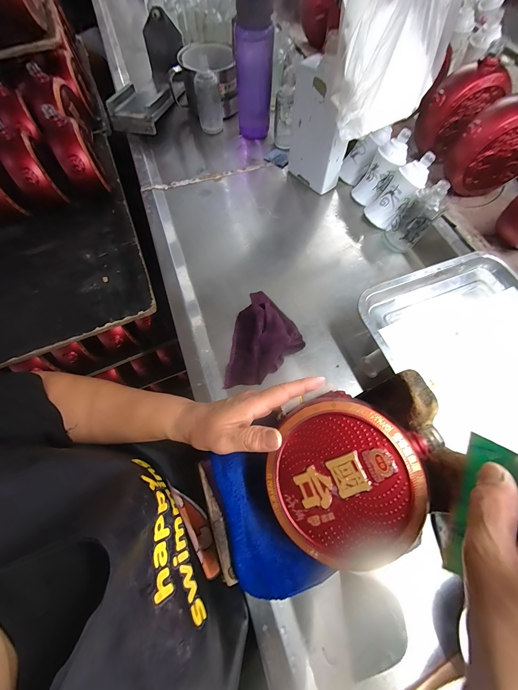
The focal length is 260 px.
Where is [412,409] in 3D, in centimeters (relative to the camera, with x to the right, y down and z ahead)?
(14.1, 5.9, 24.2)

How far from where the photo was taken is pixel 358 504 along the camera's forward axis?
0.21m

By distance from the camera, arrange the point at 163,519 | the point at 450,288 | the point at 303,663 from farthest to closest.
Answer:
the point at 450,288, the point at 303,663, the point at 163,519

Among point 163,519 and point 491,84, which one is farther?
point 491,84

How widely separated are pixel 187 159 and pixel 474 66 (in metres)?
0.55

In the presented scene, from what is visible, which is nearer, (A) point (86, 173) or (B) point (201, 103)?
(A) point (86, 173)

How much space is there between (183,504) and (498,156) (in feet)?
2.35

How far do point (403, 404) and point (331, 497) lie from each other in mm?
108

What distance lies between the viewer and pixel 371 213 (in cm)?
50.0

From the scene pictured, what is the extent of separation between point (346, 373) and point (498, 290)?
0.26 meters

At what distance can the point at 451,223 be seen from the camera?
46.1 centimetres

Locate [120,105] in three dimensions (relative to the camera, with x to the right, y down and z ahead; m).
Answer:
(-0.314, -0.546, 0.597)

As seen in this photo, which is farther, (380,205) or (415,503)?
(380,205)

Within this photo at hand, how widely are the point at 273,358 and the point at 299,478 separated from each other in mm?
171

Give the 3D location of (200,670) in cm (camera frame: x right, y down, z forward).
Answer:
(-4.2, 23.1, 18.6)

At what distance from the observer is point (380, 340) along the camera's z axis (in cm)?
33.0

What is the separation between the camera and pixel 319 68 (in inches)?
16.19

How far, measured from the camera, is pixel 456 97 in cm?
43.8

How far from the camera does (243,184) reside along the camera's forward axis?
0.56 m

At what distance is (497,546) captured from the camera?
0.15 metres

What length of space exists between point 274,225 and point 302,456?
0.52m

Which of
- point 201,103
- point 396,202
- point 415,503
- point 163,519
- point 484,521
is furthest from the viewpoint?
point 201,103

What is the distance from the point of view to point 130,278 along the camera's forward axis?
520 millimetres
